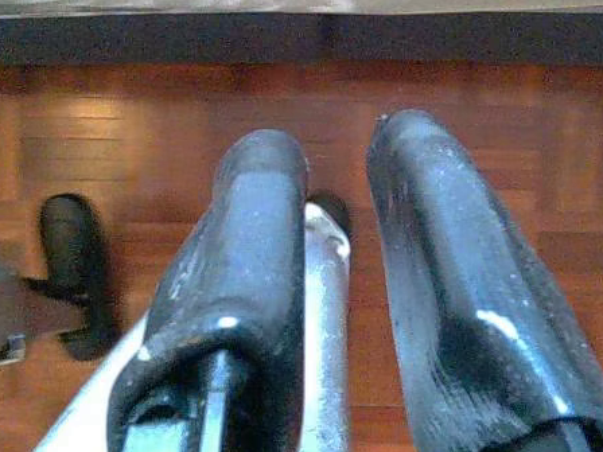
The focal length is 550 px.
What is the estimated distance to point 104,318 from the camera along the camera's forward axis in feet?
2.183

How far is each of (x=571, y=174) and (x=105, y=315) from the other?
61.6 cm

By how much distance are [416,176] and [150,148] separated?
65.7 cm

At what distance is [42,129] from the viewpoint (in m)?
0.682

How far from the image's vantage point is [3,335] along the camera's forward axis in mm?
438

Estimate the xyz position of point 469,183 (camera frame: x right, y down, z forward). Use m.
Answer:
(0.022, -0.006, 0.068)

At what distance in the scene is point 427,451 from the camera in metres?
0.070

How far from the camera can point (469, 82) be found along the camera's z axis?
0.675 m

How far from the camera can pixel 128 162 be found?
690 mm

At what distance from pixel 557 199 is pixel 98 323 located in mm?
597

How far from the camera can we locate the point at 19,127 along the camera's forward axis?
681mm

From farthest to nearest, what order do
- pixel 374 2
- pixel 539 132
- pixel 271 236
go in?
1. pixel 539 132
2. pixel 374 2
3. pixel 271 236

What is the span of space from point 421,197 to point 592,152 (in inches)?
28.37

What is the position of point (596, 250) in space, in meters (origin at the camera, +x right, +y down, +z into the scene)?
(0.392, 0.033, 0.694)

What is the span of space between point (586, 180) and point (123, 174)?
60.1 centimetres

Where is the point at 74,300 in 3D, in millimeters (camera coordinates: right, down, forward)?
(-255, 83, 622)

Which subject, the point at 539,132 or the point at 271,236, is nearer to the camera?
the point at 271,236

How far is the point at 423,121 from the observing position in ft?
0.277

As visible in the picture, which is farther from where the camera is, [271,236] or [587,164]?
[587,164]

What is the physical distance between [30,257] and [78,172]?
0.125 m

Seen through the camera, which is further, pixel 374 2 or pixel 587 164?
pixel 587 164

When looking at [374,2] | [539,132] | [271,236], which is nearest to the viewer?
[271,236]

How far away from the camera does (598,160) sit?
0.682 m
